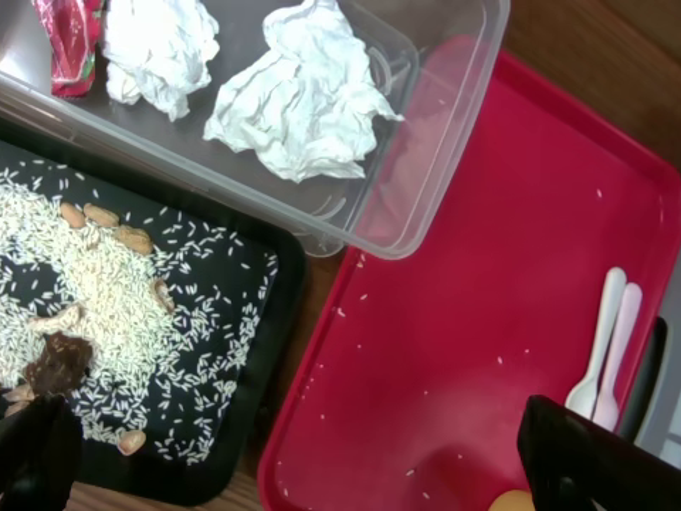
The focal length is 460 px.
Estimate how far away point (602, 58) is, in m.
0.427
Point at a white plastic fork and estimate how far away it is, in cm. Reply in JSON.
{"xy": [580, 398], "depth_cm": 40.2}
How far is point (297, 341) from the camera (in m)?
0.345
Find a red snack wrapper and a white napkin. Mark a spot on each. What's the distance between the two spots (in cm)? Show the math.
Red snack wrapper: pixel (67, 34), depth ≈ 29.3 cm
White napkin: pixel (159, 30), depth ≈ 30.3 cm
Difference across the image ≈ 5.7 cm
Depth difference = 30.3 − 29.3 = 1.0 cm
Distance = √(difference across the image² + depth difference²) = √(5.7² + 1.0²) = 5.8 cm
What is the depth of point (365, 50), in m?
0.346
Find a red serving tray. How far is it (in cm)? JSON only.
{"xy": [456, 328], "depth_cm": 37.9}
